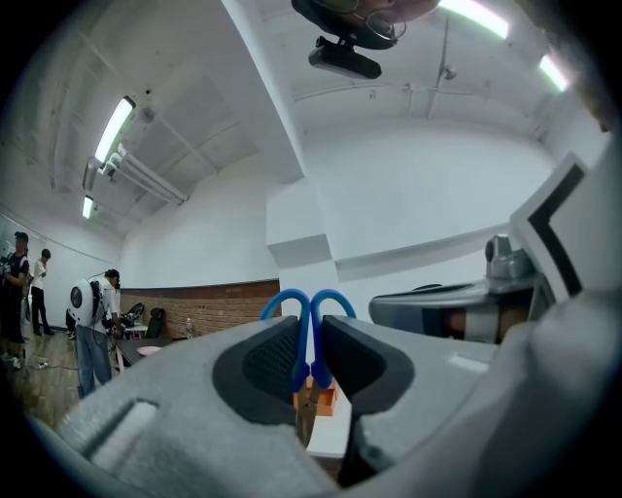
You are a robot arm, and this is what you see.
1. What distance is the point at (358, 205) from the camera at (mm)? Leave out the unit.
1078
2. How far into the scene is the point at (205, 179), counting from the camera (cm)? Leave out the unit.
191.0
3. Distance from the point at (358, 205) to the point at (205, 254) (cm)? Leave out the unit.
158.8
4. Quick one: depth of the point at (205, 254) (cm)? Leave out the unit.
138.1
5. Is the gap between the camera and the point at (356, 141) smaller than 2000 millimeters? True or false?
true
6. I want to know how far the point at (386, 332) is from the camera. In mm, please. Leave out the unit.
70
